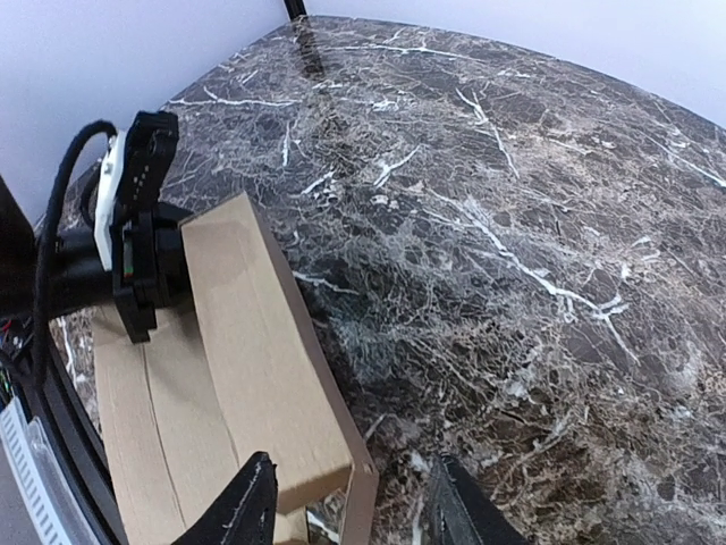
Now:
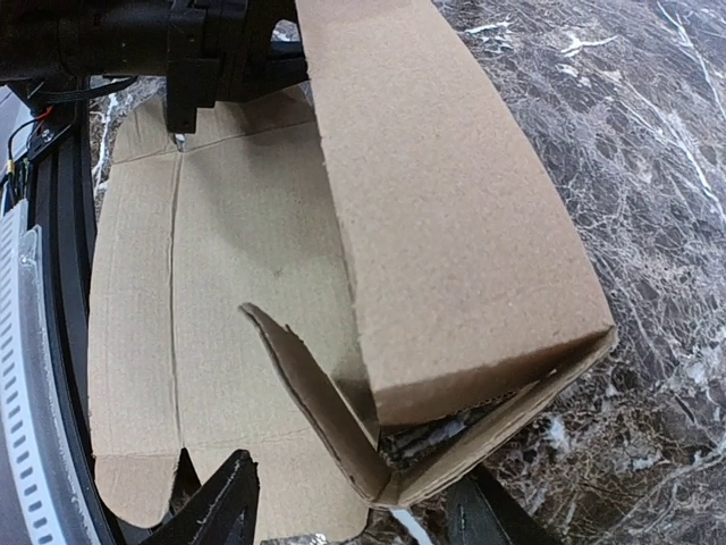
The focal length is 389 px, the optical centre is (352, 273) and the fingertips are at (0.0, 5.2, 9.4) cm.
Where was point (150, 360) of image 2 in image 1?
[156, 484]
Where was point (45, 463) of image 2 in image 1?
out of view
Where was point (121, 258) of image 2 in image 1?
[120, 418]
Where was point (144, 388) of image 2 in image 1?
[157, 503]
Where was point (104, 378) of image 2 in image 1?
[129, 501]
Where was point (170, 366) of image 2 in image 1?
[170, 486]
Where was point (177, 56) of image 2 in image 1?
[125, 311]
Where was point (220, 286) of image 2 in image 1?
[190, 429]
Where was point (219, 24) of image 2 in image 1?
[143, 289]
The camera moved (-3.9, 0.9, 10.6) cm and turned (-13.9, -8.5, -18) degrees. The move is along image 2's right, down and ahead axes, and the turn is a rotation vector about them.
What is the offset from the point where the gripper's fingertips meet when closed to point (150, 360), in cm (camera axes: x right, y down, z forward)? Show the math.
In image 1: (156, 484)
Lens distortion: too large to triangulate
Depth by eye ≈ 16.6 cm
Right of the camera ≈ -9.7 cm
Down from the camera ≈ 4.1 cm
From the fingertips = (right, down, depth) - fingertips = (-9.7, 4.1, 16.6) - (0.0, 5.2, 9.4) = (-9.7, -1.1, 7.2) cm
If I closed now, would that point be between the fingertips? no
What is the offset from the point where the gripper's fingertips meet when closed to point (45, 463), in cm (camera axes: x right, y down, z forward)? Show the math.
In image 1: out of view, so can't triangulate
Depth by eye ≈ 16.3 cm
Right of the camera ≈ -18.3 cm
Down from the camera ≈ 11.3 cm
From the fingertips = (right, down, depth) - fingertips = (-18.3, 11.3, 16.3) - (0.0, 5.2, 9.4) = (-18.3, 6.1, 6.9) cm
If I closed now, would that point be between the fingertips? no
